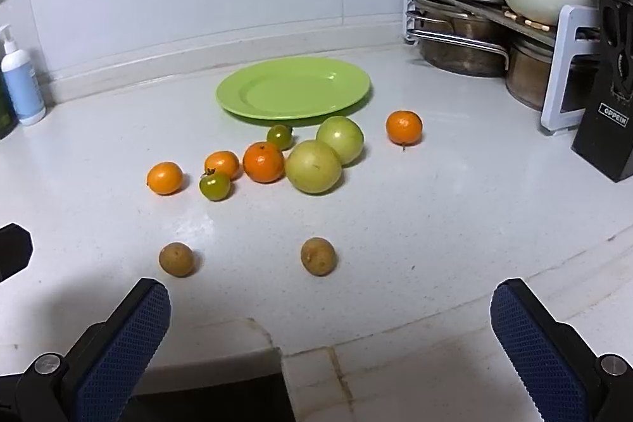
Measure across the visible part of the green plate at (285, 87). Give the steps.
Physical span ≈ 21.9 cm
Edges: (216, 97), (369, 80)
Span in the image = √((369 - 216)² + (97 - 80)²) = 154 px
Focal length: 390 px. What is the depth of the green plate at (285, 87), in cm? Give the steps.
Depth = focal length × physical span / span in the image = 390 × 21.9 / 154 = 55.5 cm
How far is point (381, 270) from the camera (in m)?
0.290
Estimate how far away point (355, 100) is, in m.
0.498
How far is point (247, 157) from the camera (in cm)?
37.9
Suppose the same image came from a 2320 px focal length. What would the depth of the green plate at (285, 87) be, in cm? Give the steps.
Depth = focal length × physical span / span in the image = 2320 × 21.9 / 154 = 329.9 cm
